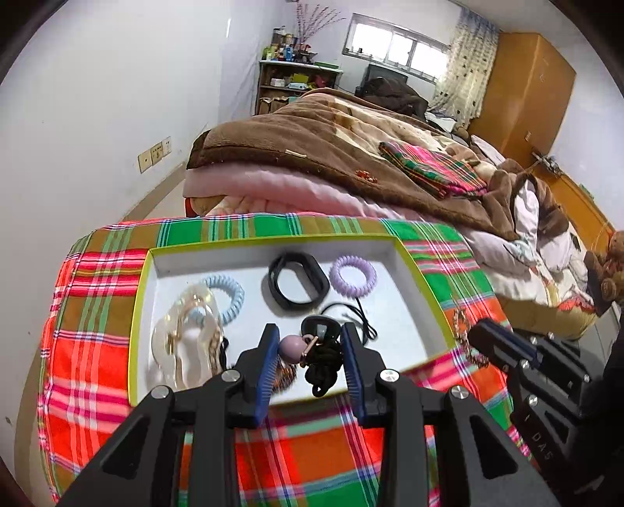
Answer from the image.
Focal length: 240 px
> Work out how much farther the surface at (130, 330) lies from the camera than the surface at (344, 358) does. A rough figure will do. Spell it out.
Three inches.
> Estimate the camera's range to the surface at (442, 201). A rough figure will do. Spell it out.
Twenty-one inches.
> how about the surface at (350, 256), is it farther than 5 inches from the camera
Yep.
